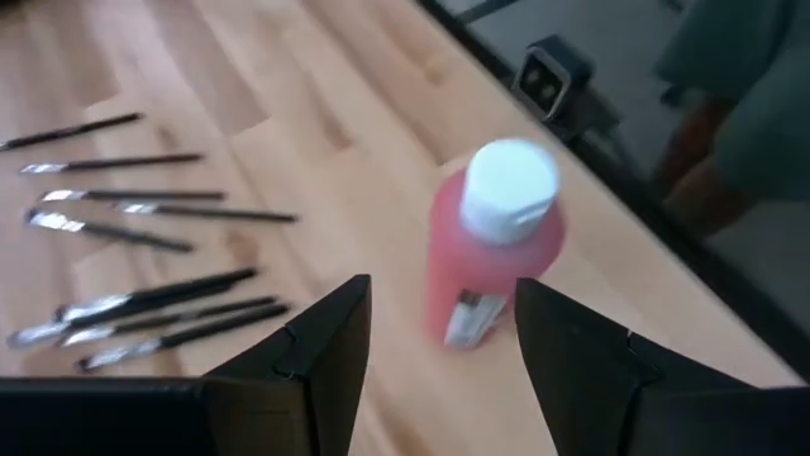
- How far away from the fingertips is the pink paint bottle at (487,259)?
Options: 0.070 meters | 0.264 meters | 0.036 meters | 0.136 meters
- 0.036 meters
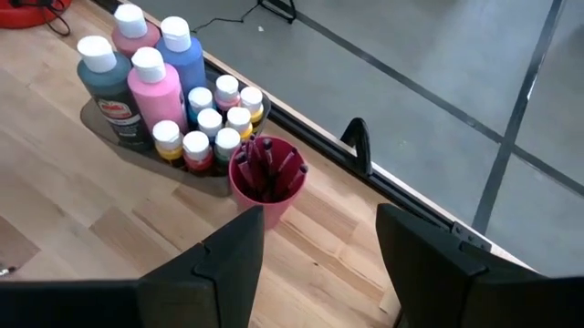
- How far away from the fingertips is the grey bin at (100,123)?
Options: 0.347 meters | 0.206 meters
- 0.347 meters
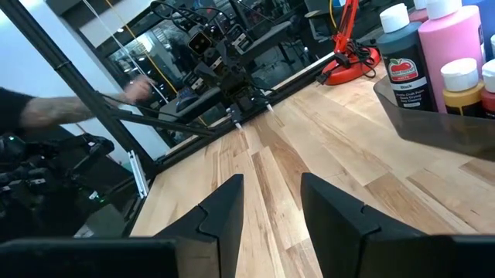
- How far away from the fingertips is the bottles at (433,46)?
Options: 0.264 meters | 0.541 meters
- 0.264 meters
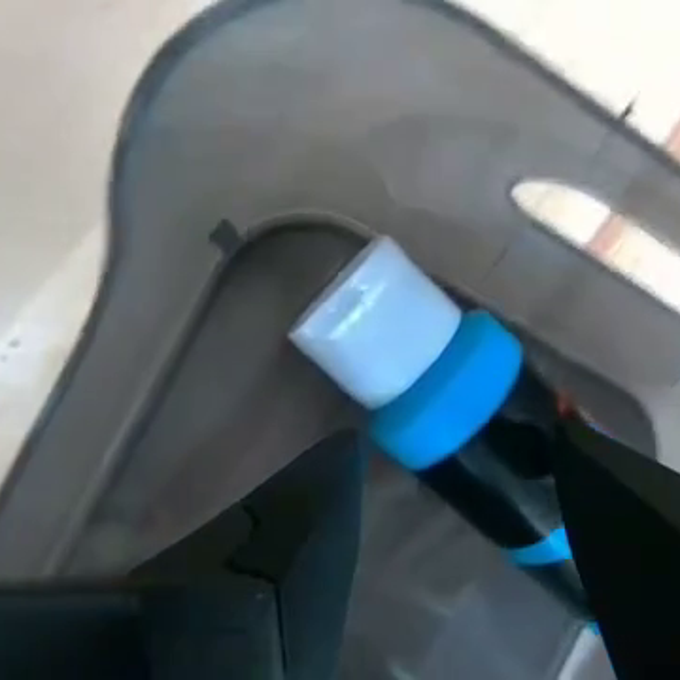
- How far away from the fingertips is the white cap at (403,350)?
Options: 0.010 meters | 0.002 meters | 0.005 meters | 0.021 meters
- 0.021 meters
